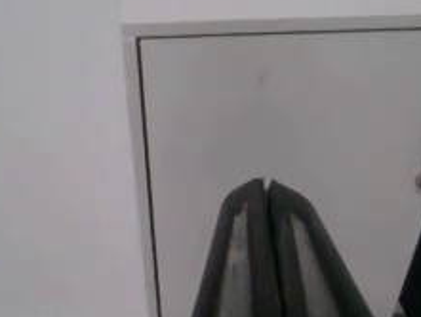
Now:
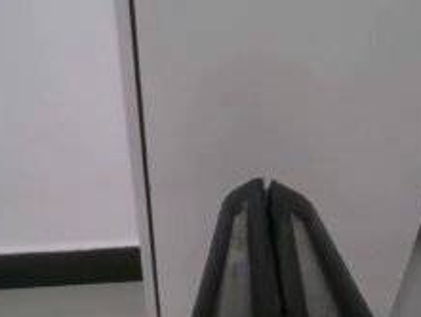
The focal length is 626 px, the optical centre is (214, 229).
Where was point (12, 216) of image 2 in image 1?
[39, 306]
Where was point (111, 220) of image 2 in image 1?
[122, 307]
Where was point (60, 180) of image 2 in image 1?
[81, 279]
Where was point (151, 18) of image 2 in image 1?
[167, 247]
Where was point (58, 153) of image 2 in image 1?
[80, 259]
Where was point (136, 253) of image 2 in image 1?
out of view
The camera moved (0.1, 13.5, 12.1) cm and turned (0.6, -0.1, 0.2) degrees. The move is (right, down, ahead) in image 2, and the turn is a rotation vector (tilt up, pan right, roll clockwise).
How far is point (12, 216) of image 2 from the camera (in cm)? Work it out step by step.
Same point in image 1: (39, 306)
Lens distortion: small
Without the rotation = (39, 306) rotated by (-0.6, 0.1, -0.2) degrees = (40, 313)
Disparity in y = 313 − 216 = 97 px
Pixels from centre = 313 − 229 = 84 px
Depth = (focal length × move down − pixels from centre × move ahead) / disparity = (626 × 13.5 − 84 × 12.1) / 97 = (8451 − 1016.4) / 97 = 7434.6 / 97 = 76.6 cm
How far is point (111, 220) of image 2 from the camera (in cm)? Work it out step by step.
Same point in image 1: (122, 307)
Lens distortion: small
Without the rotation = (122, 307) rotated by (-0.6, 0.1, -0.2) degrees = (123, 314)
Disparity in y = 314 − 220 = 94 px
Pixels from centre = 314 − 229 = 85 px
Depth = (focal length × move down − pixels from centre × move ahead) / disparity = (626 × 13.5 − 85 × 12.1) / 94 = (8451 − 1028.5) / 94 = 7422.5 / 94 = 79.0 cm
